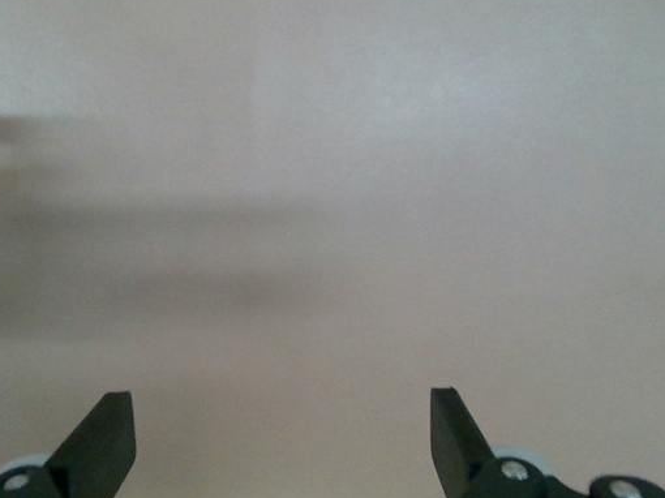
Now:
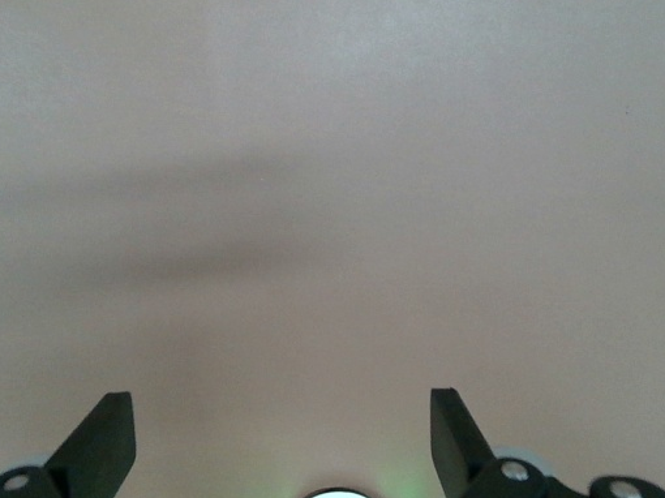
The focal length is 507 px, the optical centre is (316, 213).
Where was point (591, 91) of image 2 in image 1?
[638, 183]
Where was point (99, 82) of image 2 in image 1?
[141, 119]
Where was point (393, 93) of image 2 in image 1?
[433, 162]
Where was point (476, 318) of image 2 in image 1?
[497, 407]
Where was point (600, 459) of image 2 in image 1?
out of view
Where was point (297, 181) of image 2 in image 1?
[325, 241]
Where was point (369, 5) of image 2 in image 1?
[418, 74]
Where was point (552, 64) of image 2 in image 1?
[599, 151]
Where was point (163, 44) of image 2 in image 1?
[209, 90]
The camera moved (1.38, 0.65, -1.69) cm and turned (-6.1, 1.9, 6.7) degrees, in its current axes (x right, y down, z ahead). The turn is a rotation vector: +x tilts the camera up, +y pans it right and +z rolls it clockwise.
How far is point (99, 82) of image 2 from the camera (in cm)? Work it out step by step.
In image 1: (141, 119)
Lens distortion: small
Corrected for the turn = (141, 119) rotated by (6.1, -1.9, -6.7) degrees = (104, 84)
Parallax in x = 104 − 99 = 5 px, too small to triangulate
Estimated depth ≈ 56.3 cm
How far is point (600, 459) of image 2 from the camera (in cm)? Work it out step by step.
In image 1: out of view, so can't triangulate
Estimated depth ≈ 70.9 cm
